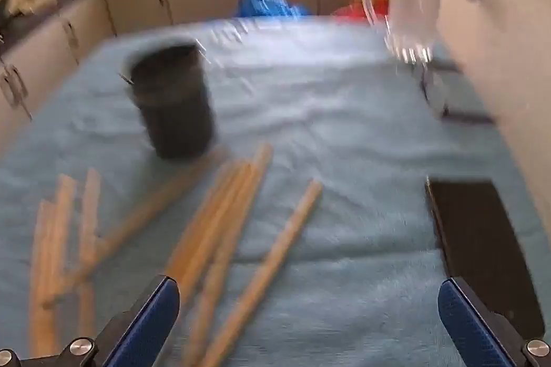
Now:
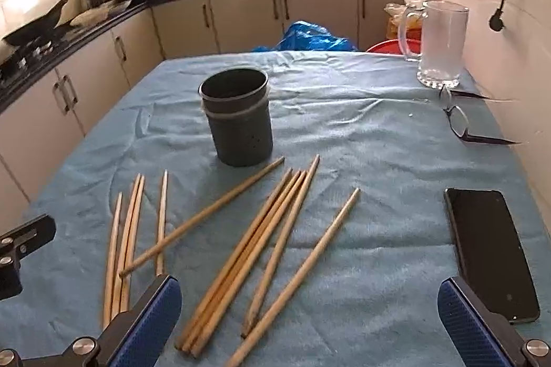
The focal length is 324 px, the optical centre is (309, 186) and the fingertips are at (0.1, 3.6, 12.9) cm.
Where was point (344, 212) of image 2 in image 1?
[302, 214]
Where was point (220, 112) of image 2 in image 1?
[150, 98]
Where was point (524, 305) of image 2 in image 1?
[525, 325]
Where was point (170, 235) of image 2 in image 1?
[98, 251]
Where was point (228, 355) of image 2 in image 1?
out of view
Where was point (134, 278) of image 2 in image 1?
[62, 308]
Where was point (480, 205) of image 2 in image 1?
[468, 197]
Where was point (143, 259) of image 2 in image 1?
[70, 283]
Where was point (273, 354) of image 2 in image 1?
out of view
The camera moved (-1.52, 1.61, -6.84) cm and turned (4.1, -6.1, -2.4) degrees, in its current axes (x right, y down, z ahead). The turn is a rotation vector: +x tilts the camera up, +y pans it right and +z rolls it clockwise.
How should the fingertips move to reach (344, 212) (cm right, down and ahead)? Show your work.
In image 1: (302, 214)
Lens distortion: small
Corrected for the turn = (302, 214) rotated by (-4.1, 6.1, 2.4) degrees = (335, 238)
Parallax in y = 238 - 212 = 26 px
Pixels from centre = 238 - 186 = 52 px
Depth = (focal length × move down - pixels from centre × move ahead) / parallax = (324 × 1.61 - 52 × (-6.84)) / 26 = (521.64 - (-355.68)) / 26 = 877.32 / 26 = 33.7 cm
Right of the camera = (x - centre x) × depth / focal length = (344 - 309) × 33.7 / 324 = 3.6 cm
Down from the camera = (y - centre y) × depth / focal length = (212 - 186) × 33.7 / 324 = 2.7 cm
Offset = (right, down, depth) - fingertips = (3.6, 2.7, 33.7) - (0.1, 3.6, 12.9) = (3.5, -0.9, 20.8) cm
Would closing now pinch that exact spot? no
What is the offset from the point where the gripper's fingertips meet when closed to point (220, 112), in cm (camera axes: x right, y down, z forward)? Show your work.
In image 1: (150, 98)
Lens distortion: too large to triangulate
Depth by eye ≈ 33.8 cm
Right of the camera ≈ -9.8 cm
Down from the camera ≈ -8.2 cm
Offset = (right, down, depth) - fingertips = (-9.8, -8.2, 33.8) - (0.1, 3.6, 12.9) = (-9.9, -11.8, 20.9) cm
Would closing now pinch that exact spot? no
